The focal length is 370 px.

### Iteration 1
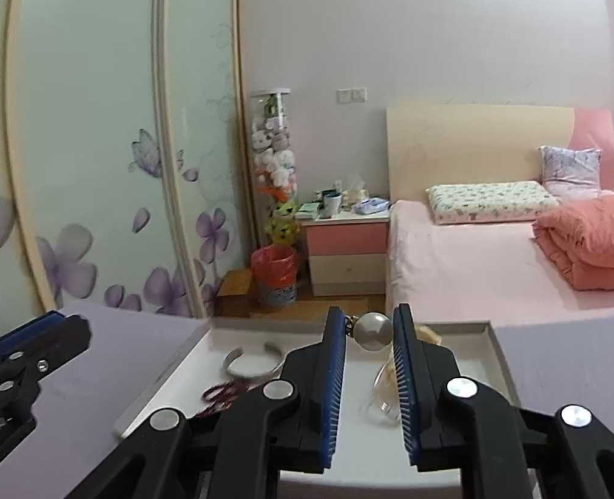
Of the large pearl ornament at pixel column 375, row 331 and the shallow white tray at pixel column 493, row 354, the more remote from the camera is the shallow white tray.

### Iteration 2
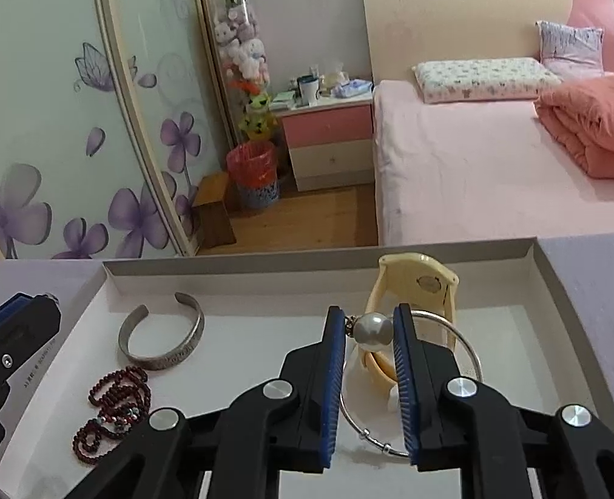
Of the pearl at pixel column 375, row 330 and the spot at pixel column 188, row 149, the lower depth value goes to the pearl at pixel column 375, row 330.
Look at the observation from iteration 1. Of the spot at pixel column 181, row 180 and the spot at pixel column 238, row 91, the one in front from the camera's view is the spot at pixel column 181, row 180.

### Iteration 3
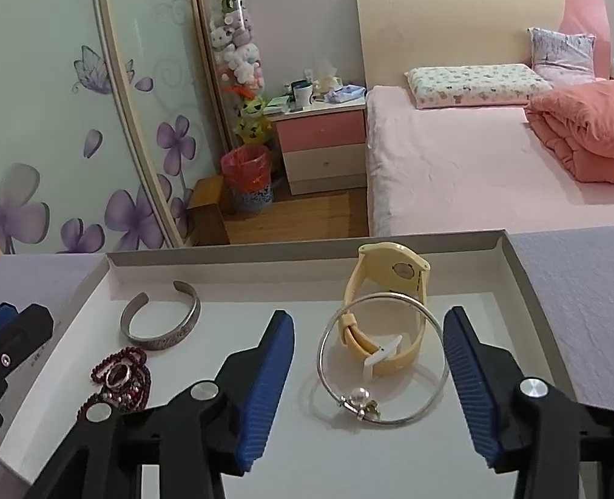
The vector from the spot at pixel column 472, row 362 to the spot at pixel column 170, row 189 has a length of 1.7 metres.
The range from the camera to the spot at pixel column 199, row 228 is 1.7 metres.
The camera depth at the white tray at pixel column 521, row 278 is 0.2 metres.
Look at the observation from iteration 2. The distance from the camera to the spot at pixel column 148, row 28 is 1.3 metres.
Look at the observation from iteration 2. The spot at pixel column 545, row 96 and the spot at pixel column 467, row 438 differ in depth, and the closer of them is the spot at pixel column 467, row 438.
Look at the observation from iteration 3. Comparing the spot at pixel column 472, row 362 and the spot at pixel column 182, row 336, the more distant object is the spot at pixel column 182, row 336.
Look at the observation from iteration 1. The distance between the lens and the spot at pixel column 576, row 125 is 1.7 metres.
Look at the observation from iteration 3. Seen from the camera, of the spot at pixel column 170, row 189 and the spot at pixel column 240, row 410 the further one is the spot at pixel column 170, row 189.
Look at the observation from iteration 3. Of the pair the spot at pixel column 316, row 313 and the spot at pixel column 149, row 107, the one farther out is the spot at pixel column 149, row 107.
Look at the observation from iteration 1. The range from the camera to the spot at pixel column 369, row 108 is 2.1 metres.
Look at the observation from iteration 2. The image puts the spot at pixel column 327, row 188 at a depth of 1.9 metres.
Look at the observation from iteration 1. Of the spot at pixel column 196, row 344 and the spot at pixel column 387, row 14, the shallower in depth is the spot at pixel column 196, row 344.
